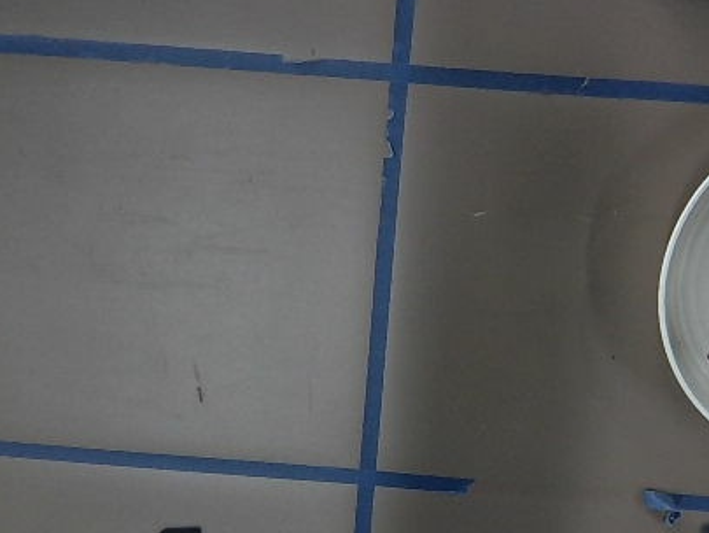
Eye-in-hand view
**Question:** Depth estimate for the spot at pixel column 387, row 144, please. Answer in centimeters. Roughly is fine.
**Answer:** 45 cm

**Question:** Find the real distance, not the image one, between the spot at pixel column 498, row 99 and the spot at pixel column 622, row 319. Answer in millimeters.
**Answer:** 146 mm

